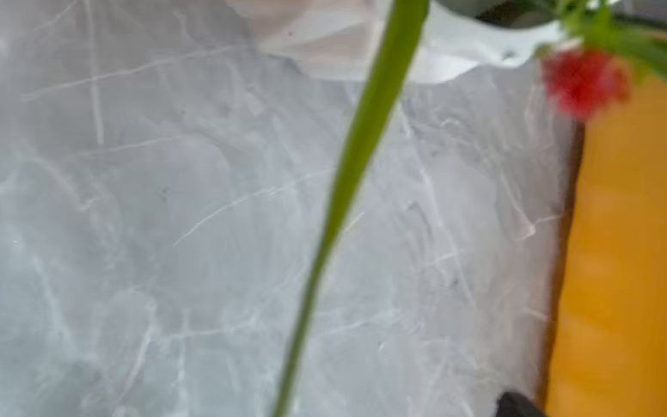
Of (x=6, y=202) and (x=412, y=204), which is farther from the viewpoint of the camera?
(x=412, y=204)

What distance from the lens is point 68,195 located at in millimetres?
161

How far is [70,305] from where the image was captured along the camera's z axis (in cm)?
16.8

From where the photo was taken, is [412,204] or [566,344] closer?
[412,204]

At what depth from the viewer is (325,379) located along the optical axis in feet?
0.701

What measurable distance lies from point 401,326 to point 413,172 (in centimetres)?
5.2

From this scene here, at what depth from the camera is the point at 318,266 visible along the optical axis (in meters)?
0.202

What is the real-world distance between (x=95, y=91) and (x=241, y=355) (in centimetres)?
9.3

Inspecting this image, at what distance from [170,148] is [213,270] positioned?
1.57 inches

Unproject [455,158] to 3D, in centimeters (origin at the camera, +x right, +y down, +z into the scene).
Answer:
(4.3, -1.9, 22.3)

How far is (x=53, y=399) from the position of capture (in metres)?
0.171

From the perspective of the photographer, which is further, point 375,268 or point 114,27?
point 375,268

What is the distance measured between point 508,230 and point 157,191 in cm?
13.7

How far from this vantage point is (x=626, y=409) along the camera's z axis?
213 mm

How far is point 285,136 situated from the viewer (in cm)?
19.0

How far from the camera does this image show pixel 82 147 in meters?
0.160

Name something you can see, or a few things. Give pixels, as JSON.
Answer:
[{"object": "loose grass blade", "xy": [358, 166]}]

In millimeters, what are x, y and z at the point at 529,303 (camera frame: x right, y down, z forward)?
(73, 32, 251)
